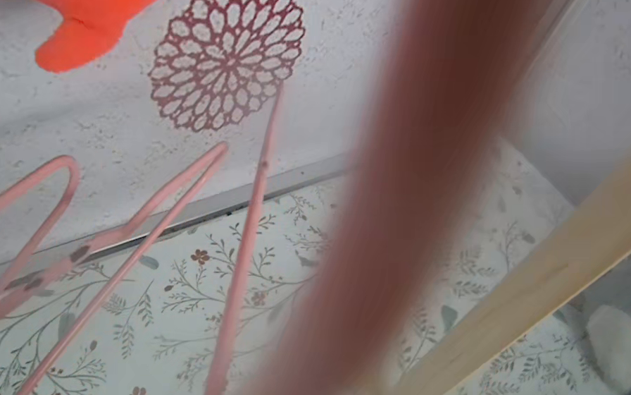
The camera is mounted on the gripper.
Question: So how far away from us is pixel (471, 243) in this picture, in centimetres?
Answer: 59.1

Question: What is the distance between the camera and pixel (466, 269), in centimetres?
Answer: 56.8

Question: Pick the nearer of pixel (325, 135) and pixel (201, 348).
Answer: pixel (201, 348)

